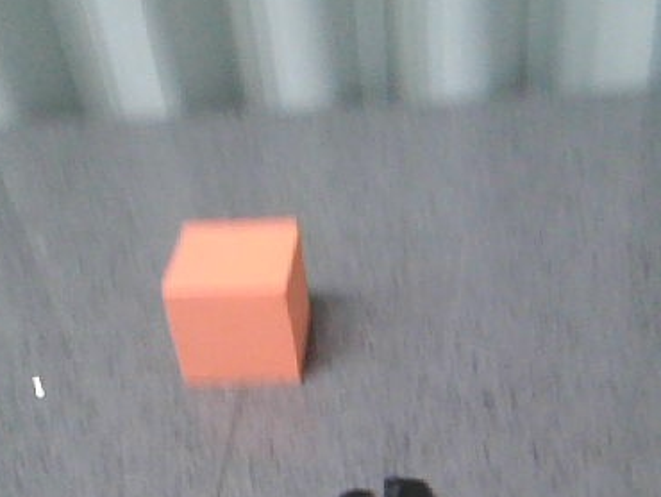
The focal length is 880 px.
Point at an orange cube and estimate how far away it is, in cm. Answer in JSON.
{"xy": [234, 286], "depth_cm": 42.1}
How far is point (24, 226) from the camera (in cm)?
60.0
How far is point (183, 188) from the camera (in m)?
0.627
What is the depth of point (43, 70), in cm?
73.5
